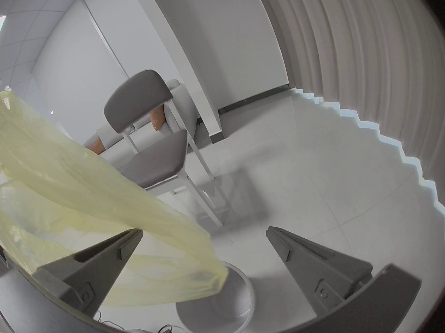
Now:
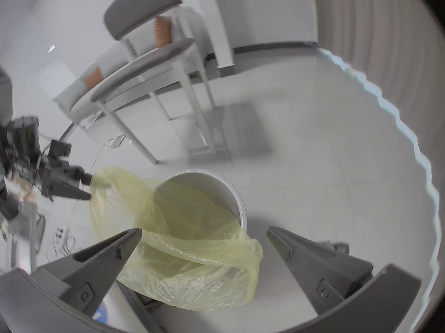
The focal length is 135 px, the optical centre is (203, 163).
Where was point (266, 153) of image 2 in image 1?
[265, 217]
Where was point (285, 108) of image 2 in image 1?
[274, 168]
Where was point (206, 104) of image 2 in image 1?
[204, 176]
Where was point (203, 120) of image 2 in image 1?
[208, 206]
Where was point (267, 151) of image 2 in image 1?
[266, 214]
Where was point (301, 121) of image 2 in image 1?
[290, 177]
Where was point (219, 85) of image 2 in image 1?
[212, 151]
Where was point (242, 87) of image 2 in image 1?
[233, 152]
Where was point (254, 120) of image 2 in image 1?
[250, 186]
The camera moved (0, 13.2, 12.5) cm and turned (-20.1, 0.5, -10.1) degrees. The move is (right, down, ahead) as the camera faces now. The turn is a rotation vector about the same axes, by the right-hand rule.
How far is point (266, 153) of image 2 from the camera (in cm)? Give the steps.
Match in image 1: (265, 217)
Lens distortion: too large to triangulate
Estimated depth ≈ 52.6 cm
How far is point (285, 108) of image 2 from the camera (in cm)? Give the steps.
Match in image 1: (274, 168)
Lens distortion: too large to triangulate
Estimated depth ≈ 63.4 cm
